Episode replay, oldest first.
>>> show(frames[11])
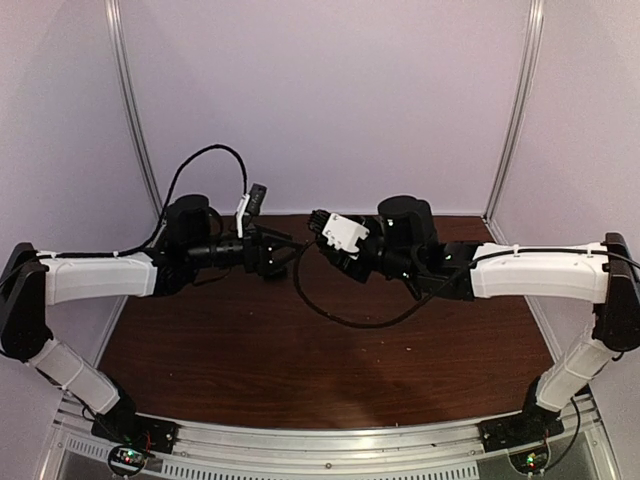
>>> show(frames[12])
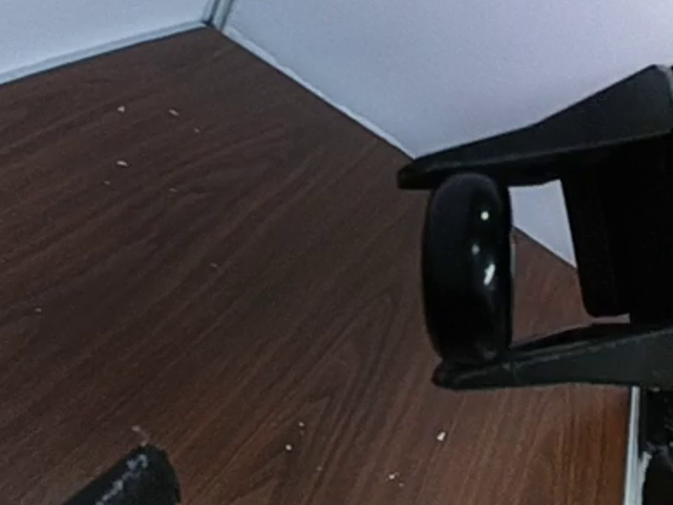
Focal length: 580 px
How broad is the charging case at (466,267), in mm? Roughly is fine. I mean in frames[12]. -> 20
